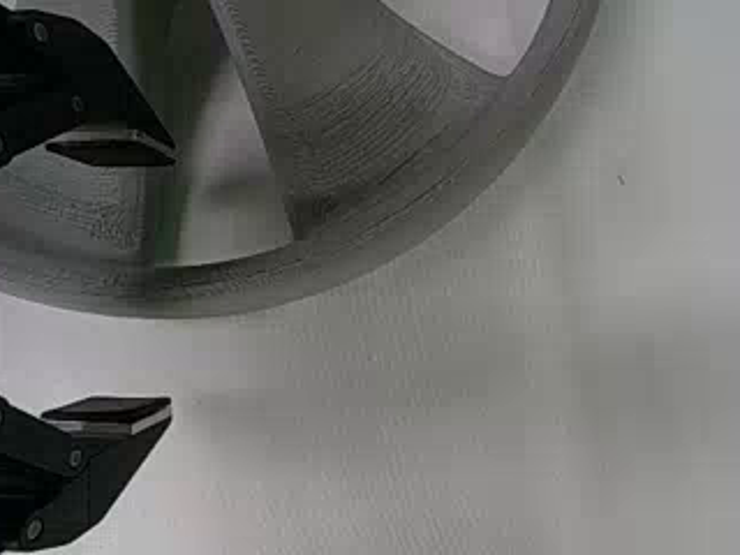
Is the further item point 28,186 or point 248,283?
point 28,186

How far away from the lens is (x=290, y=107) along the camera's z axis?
175 mm

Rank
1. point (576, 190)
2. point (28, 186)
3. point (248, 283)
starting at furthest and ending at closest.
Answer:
point (576, 190)
point (28, 186)
point (248, 283)

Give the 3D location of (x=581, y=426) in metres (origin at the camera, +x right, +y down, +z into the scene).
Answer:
(0.080, 0.056, 0.184)

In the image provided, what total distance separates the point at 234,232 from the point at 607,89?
154 millimetres

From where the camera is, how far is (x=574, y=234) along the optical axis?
7.37 inches

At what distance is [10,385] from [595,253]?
0.768 ft

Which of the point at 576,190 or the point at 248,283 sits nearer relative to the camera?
the point at 248,283

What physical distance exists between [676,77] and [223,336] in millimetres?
202

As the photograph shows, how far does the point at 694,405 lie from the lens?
0.595 ft

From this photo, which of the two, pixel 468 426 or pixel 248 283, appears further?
pixel 468 426

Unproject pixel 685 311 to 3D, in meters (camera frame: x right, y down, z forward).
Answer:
(0.119, 0.013, 0.183)

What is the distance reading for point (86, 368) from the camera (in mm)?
198

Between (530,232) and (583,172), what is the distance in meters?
0.031

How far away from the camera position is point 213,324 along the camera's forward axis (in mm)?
195

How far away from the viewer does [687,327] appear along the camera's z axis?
0.183 m

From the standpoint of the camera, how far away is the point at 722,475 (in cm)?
18.0

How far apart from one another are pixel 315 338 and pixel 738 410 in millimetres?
162

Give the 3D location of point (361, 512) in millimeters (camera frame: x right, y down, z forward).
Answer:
(-3, 89, 188)

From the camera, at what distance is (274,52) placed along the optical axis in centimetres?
17.9

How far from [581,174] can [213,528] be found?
196 millimetres

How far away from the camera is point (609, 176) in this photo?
0.188m

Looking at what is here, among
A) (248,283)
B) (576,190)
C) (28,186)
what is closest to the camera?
(248,283)
